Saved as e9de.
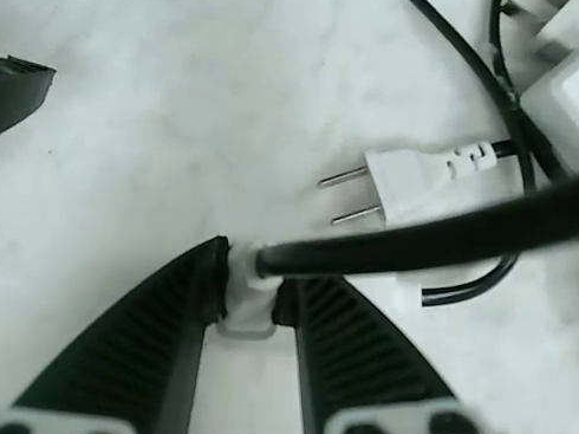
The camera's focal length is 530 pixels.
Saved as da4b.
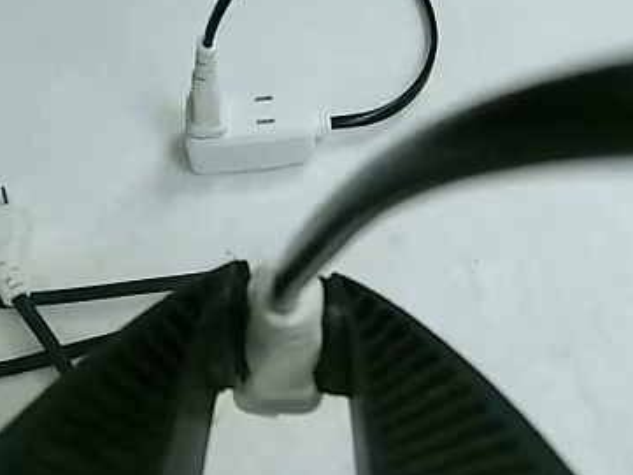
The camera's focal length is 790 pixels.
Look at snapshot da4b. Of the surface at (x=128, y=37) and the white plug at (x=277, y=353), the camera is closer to the white plug at (x=277, y=353).
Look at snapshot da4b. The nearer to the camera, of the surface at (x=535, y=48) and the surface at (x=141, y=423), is the surface at (x=141, y=423).
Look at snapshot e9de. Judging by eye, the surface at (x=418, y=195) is 158 mm from the camera.
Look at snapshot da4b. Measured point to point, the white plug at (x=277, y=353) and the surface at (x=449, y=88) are 225 mm apart.
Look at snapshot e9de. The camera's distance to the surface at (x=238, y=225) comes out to 164 mm.
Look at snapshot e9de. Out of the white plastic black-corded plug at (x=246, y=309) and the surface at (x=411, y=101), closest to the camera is the white plastic black-corded plug at (x=246, y=309).
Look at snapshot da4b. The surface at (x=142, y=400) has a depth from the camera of 100 mm.
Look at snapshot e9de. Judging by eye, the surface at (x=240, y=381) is 153 mm from the camera.
